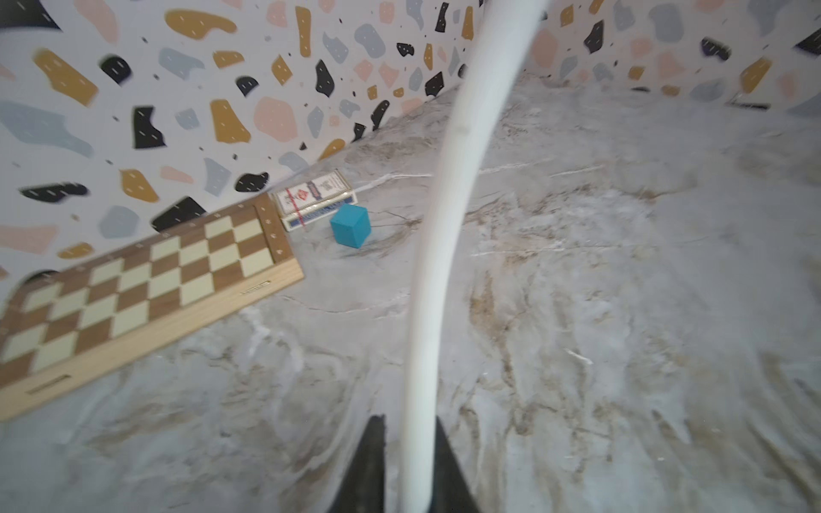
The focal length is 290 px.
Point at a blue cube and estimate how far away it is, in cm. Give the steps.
Location: (350, 225)
Edges: (330, 219), (371, 231)
Apparent size = √((371 − 330)² + (231 − 219)²) = 43 px
Real size ≈ 4.3 cm
Depth = focal length × real size ÷ apparent size = 290 × 4.3 ÷ 43 = 29.0 cm
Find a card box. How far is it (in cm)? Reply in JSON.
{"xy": [314, 200], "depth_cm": 33.1}
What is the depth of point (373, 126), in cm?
52.1
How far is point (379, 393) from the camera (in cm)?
20.3
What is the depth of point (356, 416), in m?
0.194
